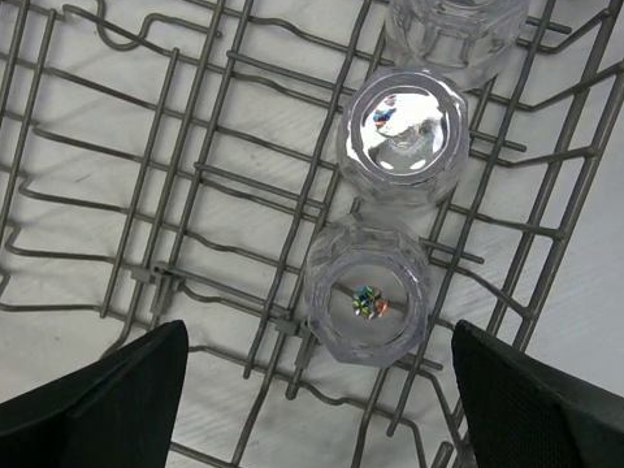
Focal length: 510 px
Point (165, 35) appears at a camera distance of 0.27 m.
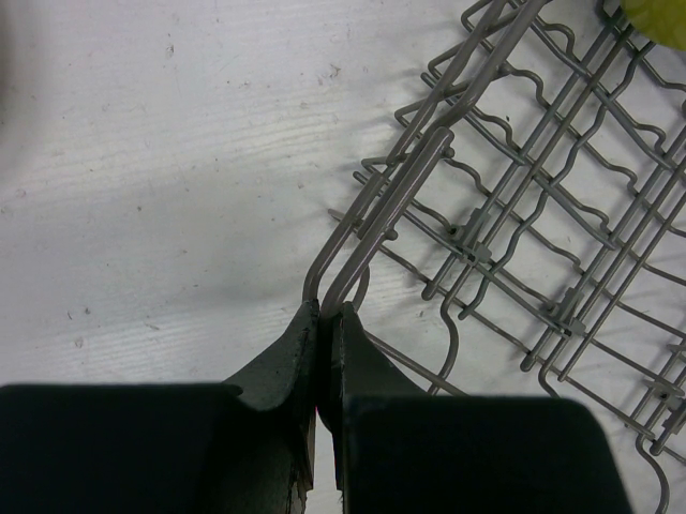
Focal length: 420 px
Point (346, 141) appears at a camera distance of 0.21 m.
